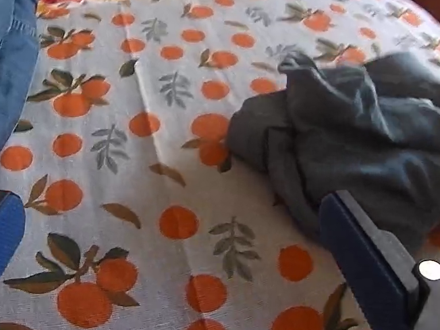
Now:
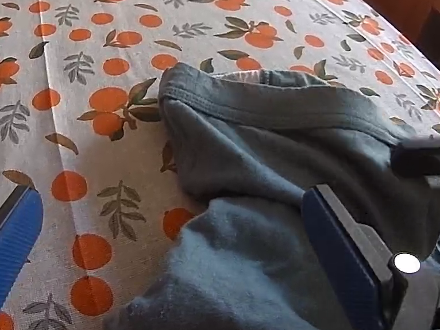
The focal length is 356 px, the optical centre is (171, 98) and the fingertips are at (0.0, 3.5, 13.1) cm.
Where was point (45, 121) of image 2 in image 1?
[145, 148]
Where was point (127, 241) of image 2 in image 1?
[243, 281]
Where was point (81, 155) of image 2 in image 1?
[188, 188]
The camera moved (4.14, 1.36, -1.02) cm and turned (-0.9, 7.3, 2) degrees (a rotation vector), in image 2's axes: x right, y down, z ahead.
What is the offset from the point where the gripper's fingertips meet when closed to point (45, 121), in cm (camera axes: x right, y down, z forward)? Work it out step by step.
Same point in image 1: (145, 148)
Lens distortion: too large to triangulate
Estimated depth ≈ 22.7 cm
Right of the camera ≈ -8.4 cm
Down from the camera ≈ 1.5 cm
Offset = (right, down, depth) − fingertips = (-8.4, 1.5, 22.7) − (0.0, 3.5, 13.1) = (-8.4, -2.0, 9.6) cm
Between the fingers? no
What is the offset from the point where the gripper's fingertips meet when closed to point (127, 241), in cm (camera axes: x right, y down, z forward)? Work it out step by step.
Same point in image 1: (243, 281)
Lens distortion: too large to triangulate
Estimated depth ≈ 17.5 cm
Right of the camera ≈ -2.3 cm
Down from the camera ≈ 7.5 cm
Offset = (right, down, depth) − fingertips = (-2.3, 7.5, 17.5) − (0.0, 3.5, 13.1) = (-2.3, 4.0, 4.4) cm
Between the fingers? no
